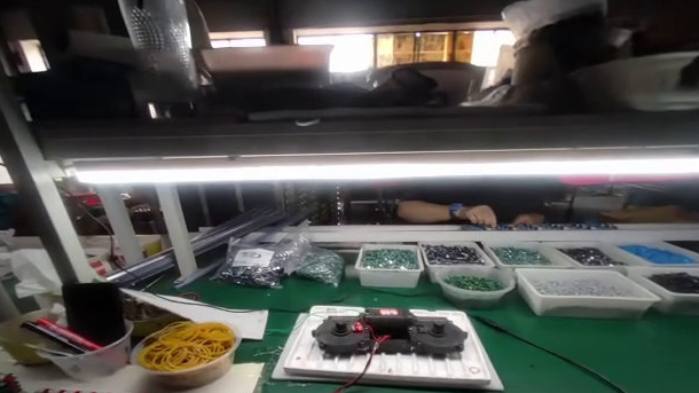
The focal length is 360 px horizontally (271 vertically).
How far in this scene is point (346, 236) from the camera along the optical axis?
1137 mm

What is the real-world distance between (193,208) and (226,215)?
152 millimetres

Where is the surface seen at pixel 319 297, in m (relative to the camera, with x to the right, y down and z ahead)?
(-0.066, 0.282, 0.721)

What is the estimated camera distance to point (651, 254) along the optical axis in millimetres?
859

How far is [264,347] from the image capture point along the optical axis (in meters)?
0.522

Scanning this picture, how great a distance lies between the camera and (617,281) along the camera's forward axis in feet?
2.216

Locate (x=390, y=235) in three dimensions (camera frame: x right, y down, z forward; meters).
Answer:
(0.125, 0.161, 1.116)

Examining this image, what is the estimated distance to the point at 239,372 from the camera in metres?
0.457

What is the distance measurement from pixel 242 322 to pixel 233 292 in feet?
0.534

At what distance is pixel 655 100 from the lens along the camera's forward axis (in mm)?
438

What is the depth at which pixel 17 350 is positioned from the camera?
46.4 centimetres

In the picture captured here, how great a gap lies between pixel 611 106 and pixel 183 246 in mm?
840

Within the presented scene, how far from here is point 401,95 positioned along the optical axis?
0.486 metres

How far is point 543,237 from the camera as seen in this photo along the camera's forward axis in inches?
38.21

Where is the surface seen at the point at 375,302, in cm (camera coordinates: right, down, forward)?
(5.1, 28.5, 69.5)

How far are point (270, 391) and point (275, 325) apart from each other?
0.186 metres
